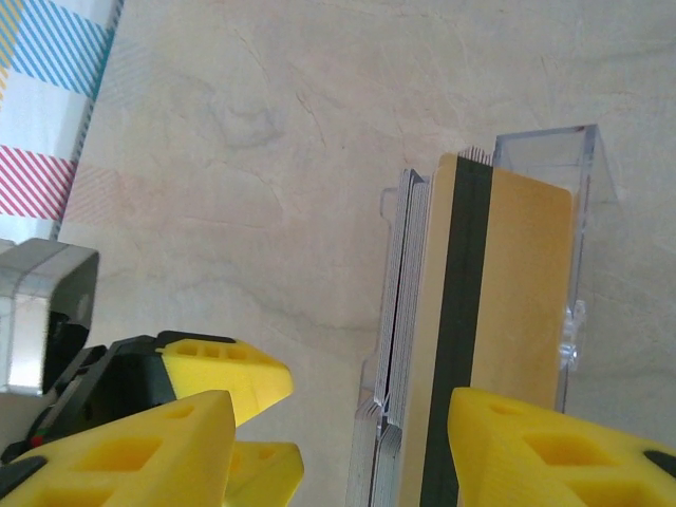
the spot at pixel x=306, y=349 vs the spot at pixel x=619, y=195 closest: the spot at pixel x=619, y=195
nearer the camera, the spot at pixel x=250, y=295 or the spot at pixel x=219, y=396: the spot at pixel x=219, y=396
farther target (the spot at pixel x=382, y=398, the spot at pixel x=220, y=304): the spot at pixel x=220, y=304
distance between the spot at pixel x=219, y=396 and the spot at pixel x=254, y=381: 124 mm
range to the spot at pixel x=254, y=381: 204 mm
